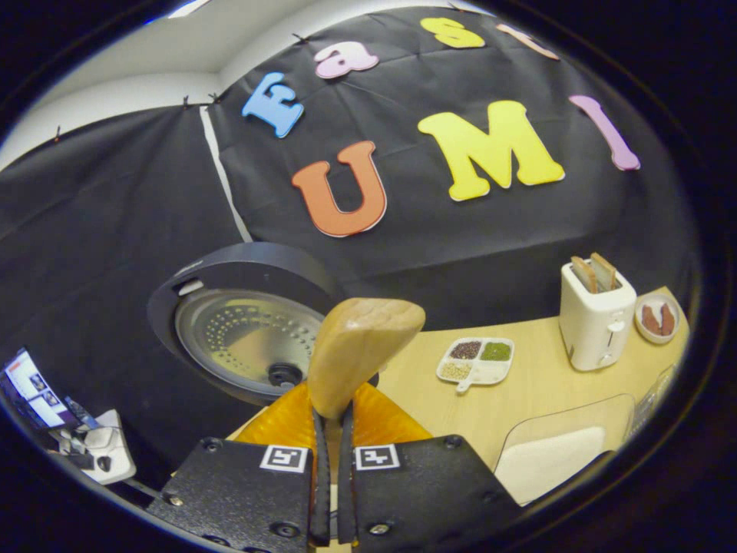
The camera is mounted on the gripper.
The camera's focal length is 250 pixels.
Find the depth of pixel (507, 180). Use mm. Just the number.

533

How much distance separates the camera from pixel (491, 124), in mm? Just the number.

491

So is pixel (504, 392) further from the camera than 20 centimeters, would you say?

yes

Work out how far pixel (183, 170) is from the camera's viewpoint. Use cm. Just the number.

59.4

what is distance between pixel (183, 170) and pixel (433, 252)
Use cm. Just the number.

88.3

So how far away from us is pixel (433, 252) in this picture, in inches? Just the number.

26.5

